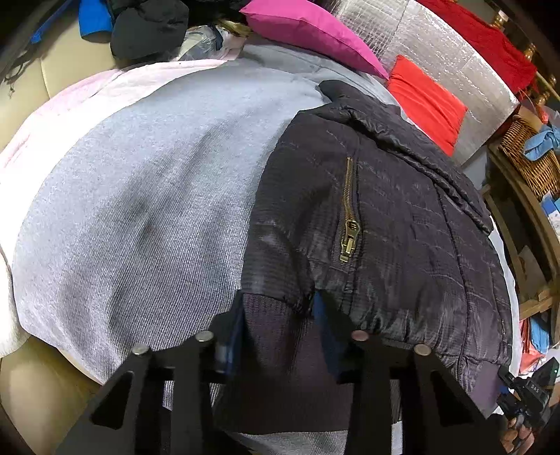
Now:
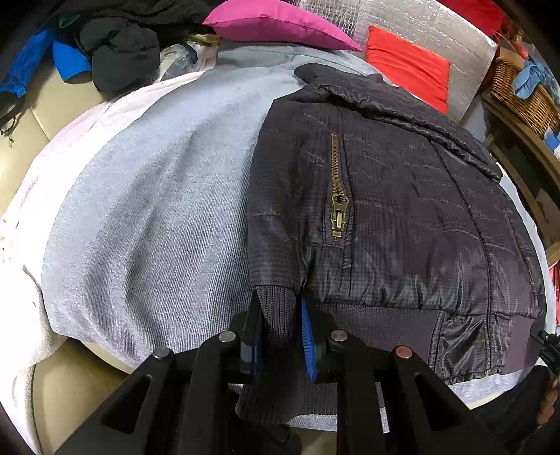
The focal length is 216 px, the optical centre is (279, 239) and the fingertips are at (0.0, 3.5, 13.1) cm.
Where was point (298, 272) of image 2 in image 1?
[299, 288]
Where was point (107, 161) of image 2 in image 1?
[103, 141]
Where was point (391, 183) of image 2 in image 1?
[394, 219]
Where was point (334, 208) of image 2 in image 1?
[346, 233]
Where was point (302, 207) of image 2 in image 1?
[315, 225]
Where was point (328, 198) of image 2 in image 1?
[341, 222]
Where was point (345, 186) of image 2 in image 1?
[355, 213]
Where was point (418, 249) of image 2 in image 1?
[411, 287]
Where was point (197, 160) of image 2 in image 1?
[206, 168]
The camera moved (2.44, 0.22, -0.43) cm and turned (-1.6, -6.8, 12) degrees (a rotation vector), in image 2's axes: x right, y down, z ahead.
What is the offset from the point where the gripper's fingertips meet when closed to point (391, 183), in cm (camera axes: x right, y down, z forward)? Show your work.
Same point in image 1: (394, 219)
Lens distortion: noticeable, but triangulation still works here
Corrected for the turn = (394, 219) rotated by (1.6, 6.8, -12) degrees = (422, 183)
Parallax in x = 422 - 391 = 31 px
Pixels from centre = 422 - 279 = 143 px
Depth = (focal length · move right - pixels from centre · move ahead) / parallax = (216 · 2.44 - 143 · (-0.43)) / 31 = (527.04 - (-61.49)) / 31 = 588.53 / 31 = 19.0 cm
Right of the camera ≈ 11.2 cm
Down from the camera ≈ -5.6 cm
From the fingertips = (right, down, depth) - fingertips = (11.2, -5.6, 19.0) - (0.0, 3.5, 13.1) = (11.2, -9.1, 5.9) cm
Between the fingers? no
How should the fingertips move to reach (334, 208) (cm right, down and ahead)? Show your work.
Same point in image 1: (346, 233)
Lens distortion: small
Corrected for the turn = (346, 233) rotated by (1.6, 6.8, -12) degrees = (372, 209)
Parallax in x = 372 - 334 = 38 px
Pixels from centre = 372 - 279 = 93 px
Depth = (focal length · move right - pixels from centre · move ahead) / parallax = (216 · 2.44 - 93 · (-0.43)) / 38 = (527.04 - (-39.99)) / 38 = 567.03 / 38 = 14.9 cm
Right of the camera = (x - centre x) · depth / focal length = (334 - 279) · 14.9 / 216 = 3.8 cm
Down from the camera = (y - centre y) · depth / focal length = (208 - 239) · 14.9 / 216 = -2.1 cm
From the fingertips = (right, down, depth) - fingertips = (3.8, -2.1, 14.9) - (0.0, 3.5, 13.1) = (3.8, -5.6, 1.8) cm
Between the fingers? no
